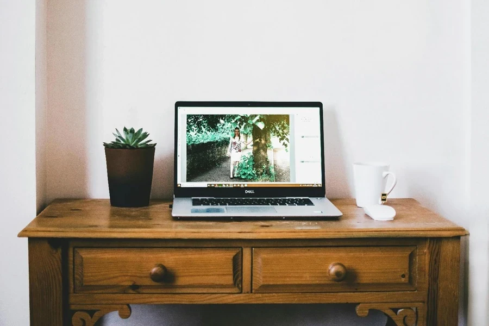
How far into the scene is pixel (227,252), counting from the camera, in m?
Approximately 1.466 m
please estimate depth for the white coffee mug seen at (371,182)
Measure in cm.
Approximately 163.5 cm
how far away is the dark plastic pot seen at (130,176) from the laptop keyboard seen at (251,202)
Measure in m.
Approximately 0.289 m
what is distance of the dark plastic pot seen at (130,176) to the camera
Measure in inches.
Approximately 63.7 in
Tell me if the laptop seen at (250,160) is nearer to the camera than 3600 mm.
Yes
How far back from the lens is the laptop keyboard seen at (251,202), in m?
Approximately 1.620 m
